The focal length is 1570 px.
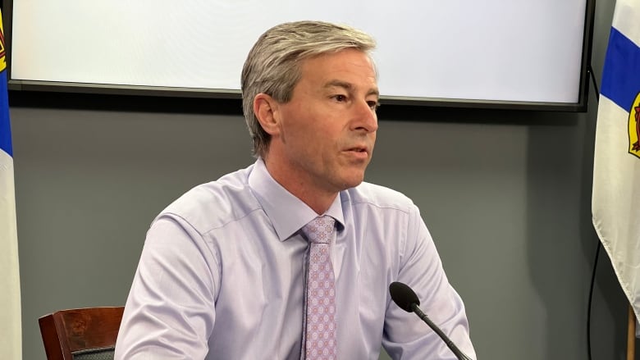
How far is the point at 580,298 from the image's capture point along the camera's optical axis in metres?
6.18

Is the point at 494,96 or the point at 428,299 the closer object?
the point at 428,299

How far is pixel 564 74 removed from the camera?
573 cm

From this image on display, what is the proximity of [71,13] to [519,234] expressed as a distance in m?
2.08

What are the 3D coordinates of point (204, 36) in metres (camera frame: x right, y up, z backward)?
(-0.37, 0.46, -5.04)

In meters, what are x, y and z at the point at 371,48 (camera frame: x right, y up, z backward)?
(0.11, 0.28, -3.36)

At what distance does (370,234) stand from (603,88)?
2.27 metres

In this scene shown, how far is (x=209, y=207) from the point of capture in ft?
10.5

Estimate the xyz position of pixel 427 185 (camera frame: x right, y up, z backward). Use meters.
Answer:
(0.39, -0.02, -5.78)

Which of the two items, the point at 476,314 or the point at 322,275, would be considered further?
the point at 476,314

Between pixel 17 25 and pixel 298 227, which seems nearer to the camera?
pixel 298 227

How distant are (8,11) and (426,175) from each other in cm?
178

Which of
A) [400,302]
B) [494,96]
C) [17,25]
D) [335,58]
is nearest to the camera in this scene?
[400,302]

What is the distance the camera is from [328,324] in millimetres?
3104

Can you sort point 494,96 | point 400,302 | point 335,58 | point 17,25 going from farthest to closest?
point 494,96 > point 17,25 > point 335,58 > point 400,302

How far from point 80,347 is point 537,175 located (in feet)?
10.2

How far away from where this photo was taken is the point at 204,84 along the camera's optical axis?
506 cm

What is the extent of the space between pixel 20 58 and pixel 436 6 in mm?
1497

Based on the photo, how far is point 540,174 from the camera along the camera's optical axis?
6.04m

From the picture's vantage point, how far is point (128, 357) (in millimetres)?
2705

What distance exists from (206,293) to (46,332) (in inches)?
15.1

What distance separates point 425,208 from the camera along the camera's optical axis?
5793 millimetres

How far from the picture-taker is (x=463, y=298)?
5.92m
